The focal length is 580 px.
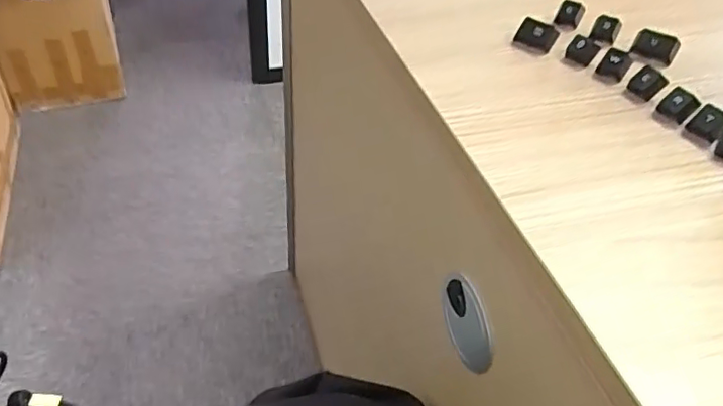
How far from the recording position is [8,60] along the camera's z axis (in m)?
1.407

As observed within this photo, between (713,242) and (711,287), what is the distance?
3.2 centimetres

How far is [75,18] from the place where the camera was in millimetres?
1408

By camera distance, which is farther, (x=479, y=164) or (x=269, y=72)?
(x=269, y=72)

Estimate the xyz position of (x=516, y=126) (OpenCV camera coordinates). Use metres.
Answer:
(0.091, -0.045, 0.349)

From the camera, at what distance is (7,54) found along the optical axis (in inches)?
55.61

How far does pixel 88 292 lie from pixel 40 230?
25.4cm

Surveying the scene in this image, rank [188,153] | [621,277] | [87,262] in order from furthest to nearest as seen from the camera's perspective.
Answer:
[188,153], [87,262], [621,277]

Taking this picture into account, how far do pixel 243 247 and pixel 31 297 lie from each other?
44.2cm

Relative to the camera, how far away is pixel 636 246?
0.929 ft

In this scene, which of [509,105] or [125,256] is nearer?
[509,105]

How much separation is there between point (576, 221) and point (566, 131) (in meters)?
0.073

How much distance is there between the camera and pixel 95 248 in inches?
48.61

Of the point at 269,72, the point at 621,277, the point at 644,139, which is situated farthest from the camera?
the point at 269,72

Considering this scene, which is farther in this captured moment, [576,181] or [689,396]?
[576,181]

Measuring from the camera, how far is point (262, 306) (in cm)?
112.9

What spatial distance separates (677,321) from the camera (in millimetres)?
252

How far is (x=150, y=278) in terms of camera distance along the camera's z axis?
3.890 ft

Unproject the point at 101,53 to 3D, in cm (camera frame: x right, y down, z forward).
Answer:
(-69.7, -39.9, 149.7)

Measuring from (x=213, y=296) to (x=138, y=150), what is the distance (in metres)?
0.476

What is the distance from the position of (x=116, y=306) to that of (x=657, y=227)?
105.7cm

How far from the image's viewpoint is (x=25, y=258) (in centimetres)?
118.3

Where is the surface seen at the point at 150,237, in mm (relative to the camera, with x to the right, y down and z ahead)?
(-468, 76, 1262)
